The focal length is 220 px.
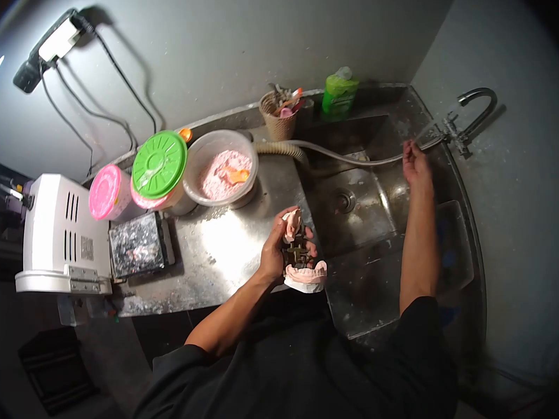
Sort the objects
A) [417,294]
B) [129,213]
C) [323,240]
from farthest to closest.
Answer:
[323,240]
[129,213]
[417,294]

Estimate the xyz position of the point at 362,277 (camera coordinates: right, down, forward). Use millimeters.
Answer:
(228, 184, 537)

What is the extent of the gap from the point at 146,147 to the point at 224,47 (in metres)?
0.306

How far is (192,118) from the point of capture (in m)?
0.550

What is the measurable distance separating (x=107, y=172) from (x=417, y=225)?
78.8 cm

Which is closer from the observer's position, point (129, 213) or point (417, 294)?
point (417, 294)

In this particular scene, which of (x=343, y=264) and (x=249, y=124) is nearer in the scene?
(x=343, y=264)

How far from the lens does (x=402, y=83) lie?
56.2 cm

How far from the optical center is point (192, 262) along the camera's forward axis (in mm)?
568

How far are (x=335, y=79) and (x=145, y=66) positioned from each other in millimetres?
458

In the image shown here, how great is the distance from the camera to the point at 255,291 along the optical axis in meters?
0.376

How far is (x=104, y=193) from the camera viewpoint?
437mm

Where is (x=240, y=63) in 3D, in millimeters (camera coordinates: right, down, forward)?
(-88, -346, 415)

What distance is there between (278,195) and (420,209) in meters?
0.384

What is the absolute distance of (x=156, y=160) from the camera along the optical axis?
441 mm

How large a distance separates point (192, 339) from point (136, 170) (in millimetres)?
412

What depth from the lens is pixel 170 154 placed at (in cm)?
43.2

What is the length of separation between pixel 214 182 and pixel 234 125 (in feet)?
0.702

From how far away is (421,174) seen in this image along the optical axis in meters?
0.414

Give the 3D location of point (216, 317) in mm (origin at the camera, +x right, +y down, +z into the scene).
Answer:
(-117, 203, 355)

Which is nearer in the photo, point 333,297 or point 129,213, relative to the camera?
point 333,297

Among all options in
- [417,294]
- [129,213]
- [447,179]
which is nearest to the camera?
[417,294]

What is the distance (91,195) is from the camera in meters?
0.453
